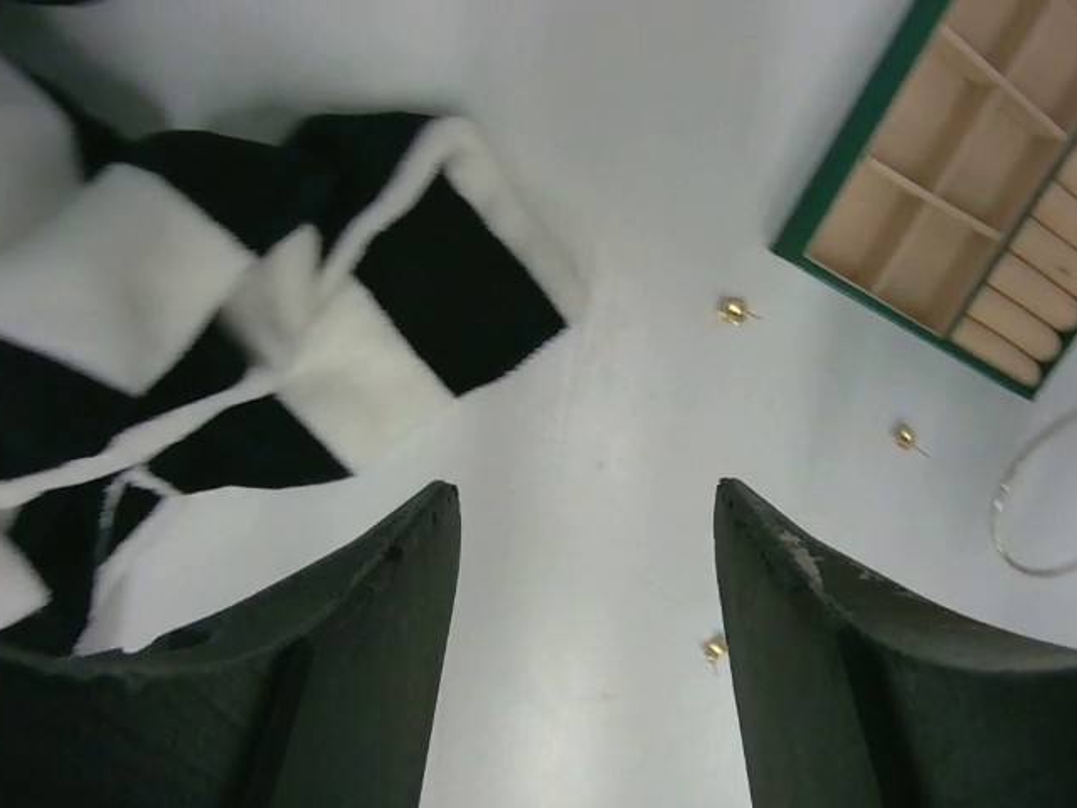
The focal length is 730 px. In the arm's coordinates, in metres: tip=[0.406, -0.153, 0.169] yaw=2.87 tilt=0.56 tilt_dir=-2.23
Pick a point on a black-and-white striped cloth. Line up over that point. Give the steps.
Black-and-white striped cloth: at (182, 310)
Where the gripper would land: (500, 324)
Gap right in the image: about -0.093 m
Gap up in the image: about 0.025 m
Image right, in the arm's axes = (cos(yaw), sin(yaw)) = (cos(2.87), sin(2.87)) = (-0.963, 0.268)
Image up, in the arm's axes = (-sin(yaw), cos(yaw)) = (-0.268, -0.963)
Move = gap right * image right + gap up * image up = -0.093 * (-0.963, 0.268) + 0.025 * (-0.268, -0.963) = (0.083, -0.049) m
New position = tip + move = (0.406, -0.153) + (0.083, -0.049) = (0.489, -0.202) m
Length of the move = sqrt(0.083^2 + (-0.049)^2) = 0.096 m
Lined up already (within 0.02 m)? 0.096 >= 0.02, so no
